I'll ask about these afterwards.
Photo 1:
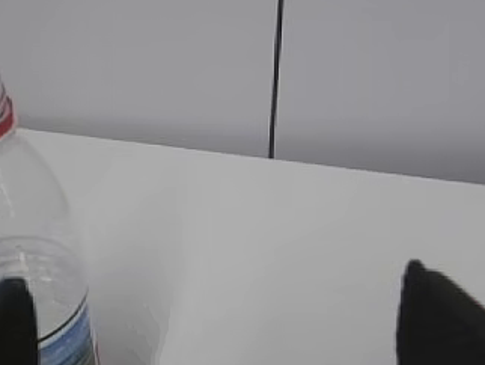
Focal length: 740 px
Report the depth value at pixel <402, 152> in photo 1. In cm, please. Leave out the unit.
58.2
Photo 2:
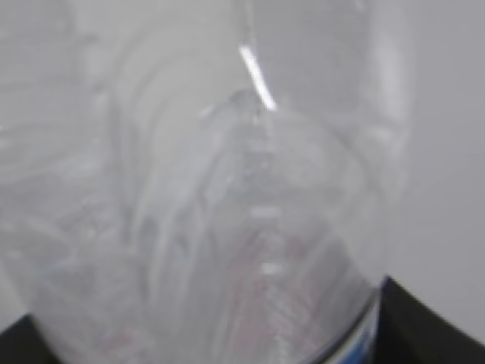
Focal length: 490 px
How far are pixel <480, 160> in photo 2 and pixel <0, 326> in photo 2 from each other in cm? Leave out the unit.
28.9
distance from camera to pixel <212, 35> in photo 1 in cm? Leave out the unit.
53.8
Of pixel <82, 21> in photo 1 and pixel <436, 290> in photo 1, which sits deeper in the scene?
pixel <82, 21> in photo 1
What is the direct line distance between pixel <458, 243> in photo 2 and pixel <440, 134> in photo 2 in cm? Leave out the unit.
7.0
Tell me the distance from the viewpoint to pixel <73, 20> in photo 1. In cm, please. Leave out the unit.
55.4
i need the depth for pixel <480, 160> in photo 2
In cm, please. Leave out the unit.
31.7
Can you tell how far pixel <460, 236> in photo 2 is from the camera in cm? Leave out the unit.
32.0
